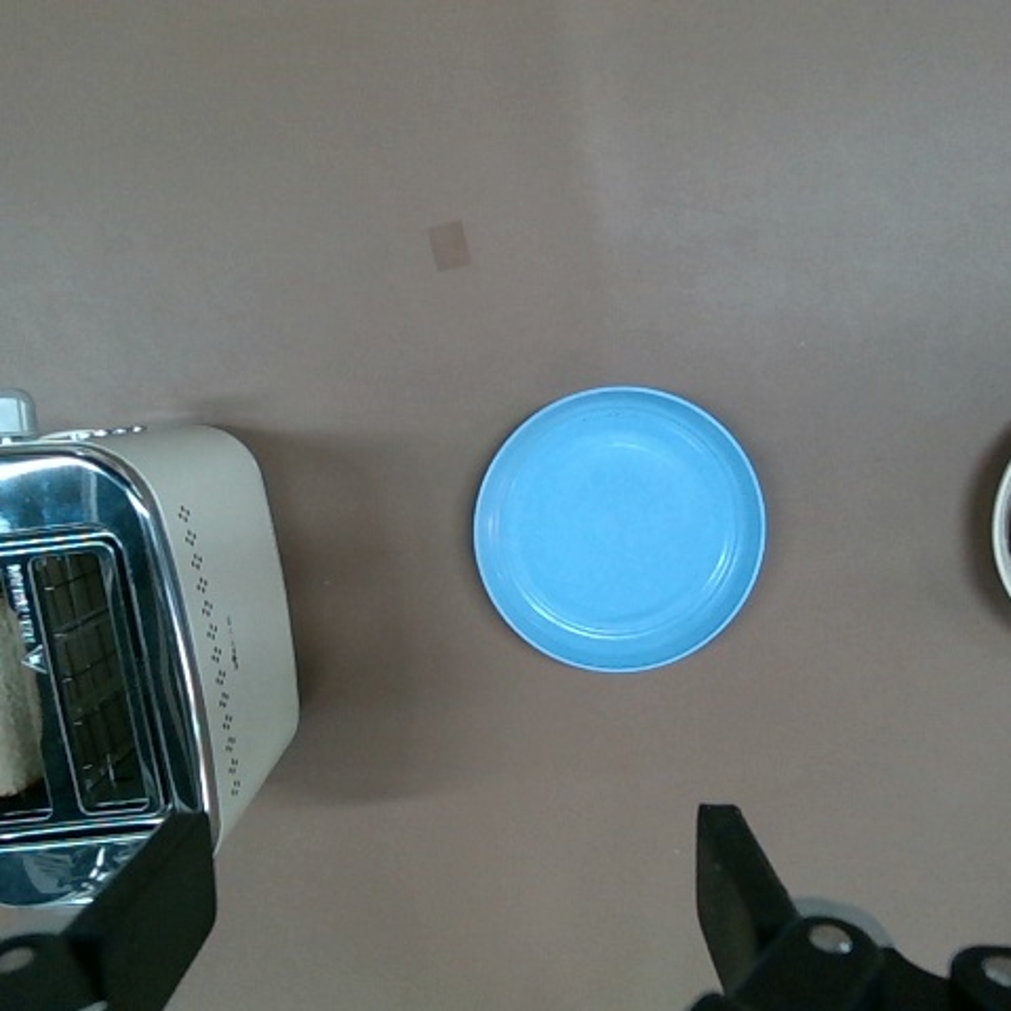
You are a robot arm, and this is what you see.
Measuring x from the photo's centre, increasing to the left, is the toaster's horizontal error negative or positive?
positive
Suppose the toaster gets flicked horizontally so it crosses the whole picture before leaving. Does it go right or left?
right
